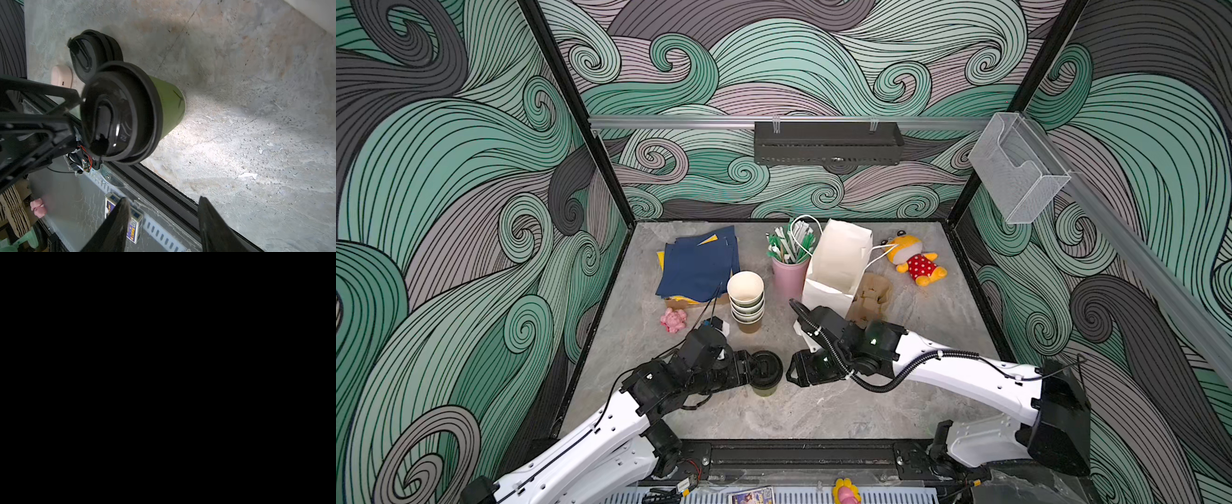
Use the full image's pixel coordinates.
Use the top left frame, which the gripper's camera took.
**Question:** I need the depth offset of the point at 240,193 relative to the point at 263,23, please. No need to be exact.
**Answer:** 46 mm

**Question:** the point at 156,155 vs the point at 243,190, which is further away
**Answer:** The point at 156,155

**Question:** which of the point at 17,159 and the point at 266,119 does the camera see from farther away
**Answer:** The point at 266,119

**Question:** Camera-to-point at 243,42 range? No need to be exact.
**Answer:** 166 mm

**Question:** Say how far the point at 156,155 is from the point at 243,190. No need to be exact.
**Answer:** 139 mm

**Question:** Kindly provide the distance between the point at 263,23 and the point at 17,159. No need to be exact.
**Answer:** 247 mm

